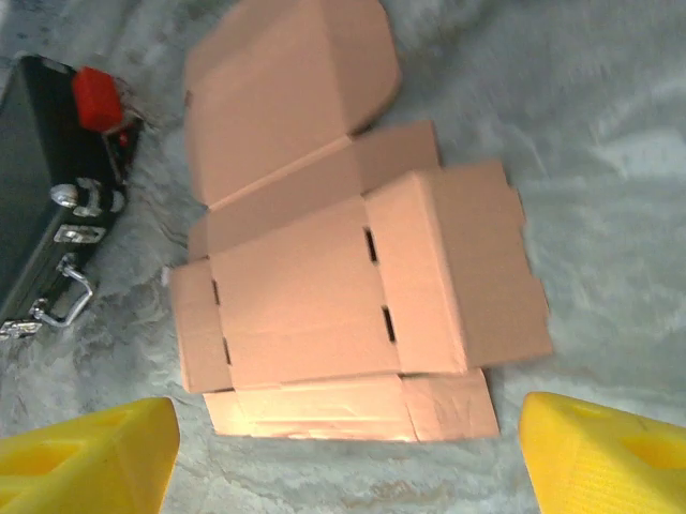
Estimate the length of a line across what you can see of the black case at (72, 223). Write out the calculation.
True span ≈ 29.1 cm
Edges: (72, 69), (72, 322)
Span in the image = 322 - 69 = 253 px
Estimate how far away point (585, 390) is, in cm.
18.8
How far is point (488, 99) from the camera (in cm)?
21.6
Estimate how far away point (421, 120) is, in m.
0.237
